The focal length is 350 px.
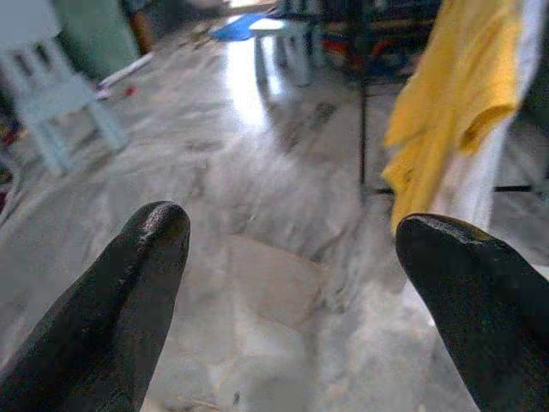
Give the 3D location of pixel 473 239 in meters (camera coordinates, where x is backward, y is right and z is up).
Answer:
(-0.075, 0.042, -0.007)

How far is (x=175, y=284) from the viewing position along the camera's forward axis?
9.4 centimetres

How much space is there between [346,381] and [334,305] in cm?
18.4

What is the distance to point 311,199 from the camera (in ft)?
3.808

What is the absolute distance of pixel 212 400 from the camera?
30.62 inches

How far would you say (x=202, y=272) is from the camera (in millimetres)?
1007

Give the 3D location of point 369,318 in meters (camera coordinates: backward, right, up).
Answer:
(-0.863, 0.229, -0.278)

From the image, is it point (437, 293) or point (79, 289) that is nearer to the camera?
point (79, 289)

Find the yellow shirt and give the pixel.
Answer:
[455, 95]

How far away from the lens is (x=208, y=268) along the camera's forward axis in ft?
3.329

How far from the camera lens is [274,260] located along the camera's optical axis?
1010 mm

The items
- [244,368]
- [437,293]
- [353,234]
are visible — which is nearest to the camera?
[437,293]

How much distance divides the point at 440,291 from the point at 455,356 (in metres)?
0.015

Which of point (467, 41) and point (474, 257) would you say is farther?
point (467, 41)

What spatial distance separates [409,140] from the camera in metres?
0.588

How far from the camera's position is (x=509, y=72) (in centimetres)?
33.4

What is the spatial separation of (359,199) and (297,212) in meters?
0.208

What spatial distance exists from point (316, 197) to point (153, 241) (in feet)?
3.608
